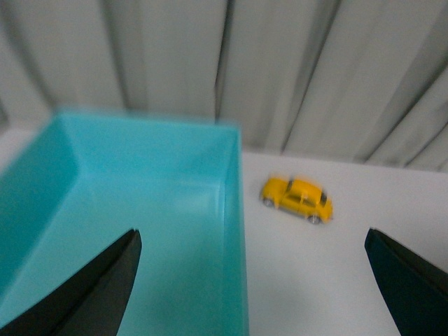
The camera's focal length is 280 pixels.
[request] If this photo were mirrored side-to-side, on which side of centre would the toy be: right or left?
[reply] left
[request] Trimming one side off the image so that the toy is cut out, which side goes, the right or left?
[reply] right
